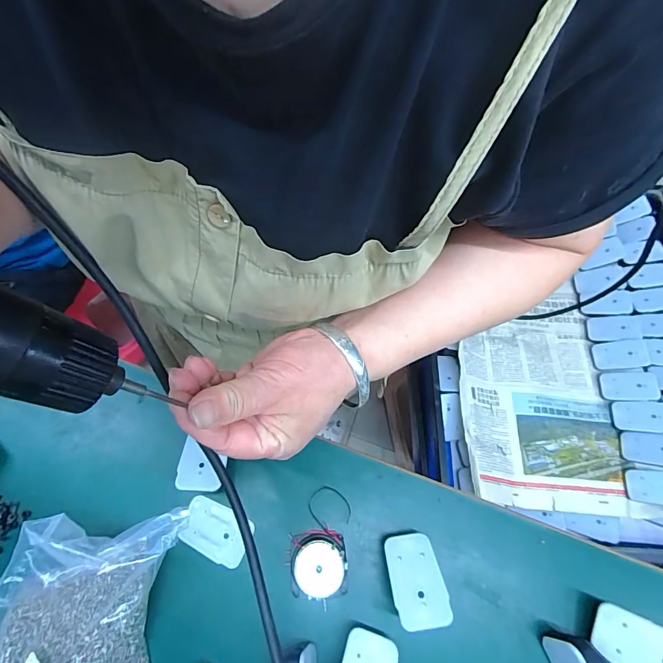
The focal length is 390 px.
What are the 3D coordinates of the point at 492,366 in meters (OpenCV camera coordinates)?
(0.254, 0.055, 0.641)

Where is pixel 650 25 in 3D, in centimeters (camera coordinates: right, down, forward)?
(10.5, -10.1, 13.5)

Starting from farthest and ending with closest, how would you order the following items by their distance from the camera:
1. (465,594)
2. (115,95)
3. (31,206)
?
(465,594), (31,206), (115,95)

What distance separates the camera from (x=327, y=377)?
0.226m

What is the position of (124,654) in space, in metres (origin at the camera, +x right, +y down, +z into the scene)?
(-0.168, 0.261, 0.314)

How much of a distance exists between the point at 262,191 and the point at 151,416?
331mm

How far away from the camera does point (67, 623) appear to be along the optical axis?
12.02 inches

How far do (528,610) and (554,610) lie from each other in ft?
0.076

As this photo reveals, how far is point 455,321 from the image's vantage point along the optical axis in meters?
0.266

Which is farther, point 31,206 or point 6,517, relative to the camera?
point 6,517

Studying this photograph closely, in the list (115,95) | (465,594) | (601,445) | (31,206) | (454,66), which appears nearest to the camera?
(454,66)

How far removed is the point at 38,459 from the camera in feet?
1.346

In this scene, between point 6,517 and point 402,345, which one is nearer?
point 402,345

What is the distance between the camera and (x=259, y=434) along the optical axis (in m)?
0.217

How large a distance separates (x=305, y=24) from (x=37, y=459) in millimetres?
480

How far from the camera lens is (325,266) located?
20.7 centimetres

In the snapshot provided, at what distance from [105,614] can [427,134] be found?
1.339 ft

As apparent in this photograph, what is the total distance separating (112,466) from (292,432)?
11.73 inches

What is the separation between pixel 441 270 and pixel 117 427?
37.9 centimetres

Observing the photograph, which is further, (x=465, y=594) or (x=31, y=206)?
(x=465, y=594)

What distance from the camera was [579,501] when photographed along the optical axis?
557mm

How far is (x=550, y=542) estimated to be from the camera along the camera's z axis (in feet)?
1.284

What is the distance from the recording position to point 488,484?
563 mm
